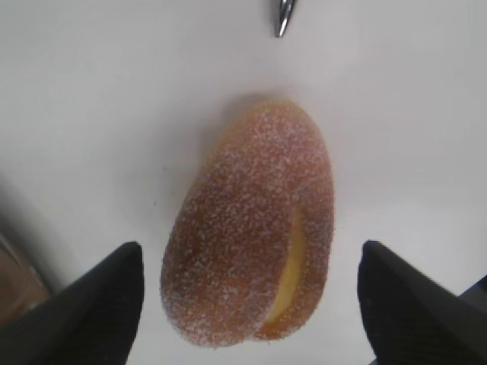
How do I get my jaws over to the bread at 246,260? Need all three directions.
Left 0.2 centimeters, up 0.3 centimeters and forward 0.0 centimeters
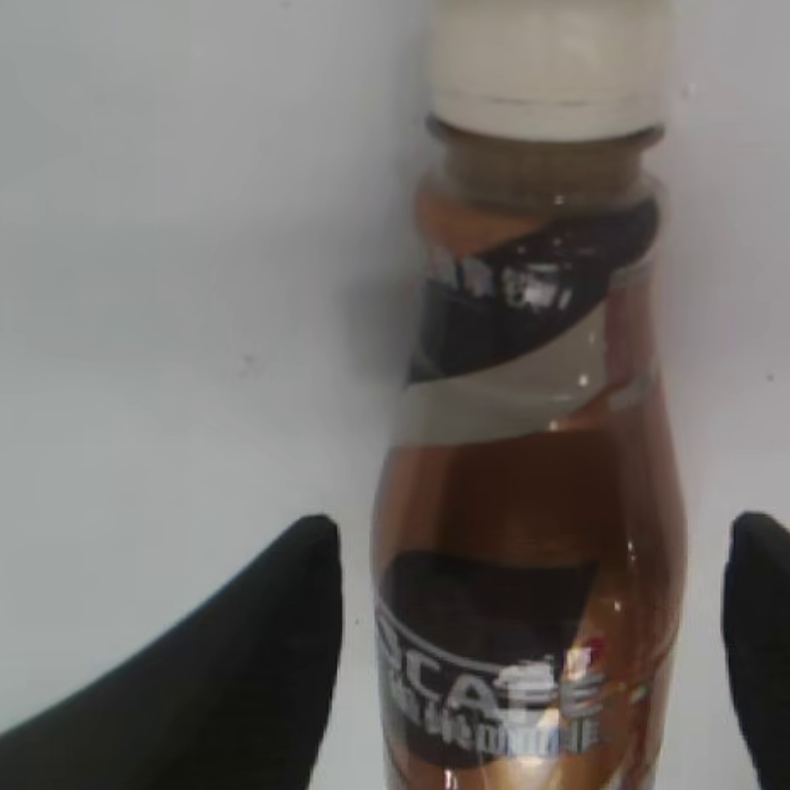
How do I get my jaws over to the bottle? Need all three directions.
Left 0.1 centimeters, up 0.4 centimeters and forward 0.2 centimeters
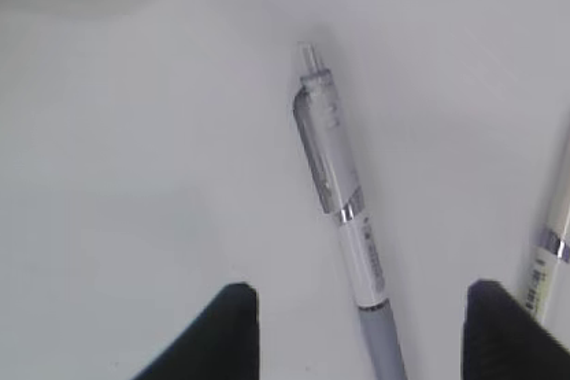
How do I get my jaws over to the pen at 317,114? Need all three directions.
Left 1.4 centimeters, up 0.5 centimeters and forward 11.2 centimeters
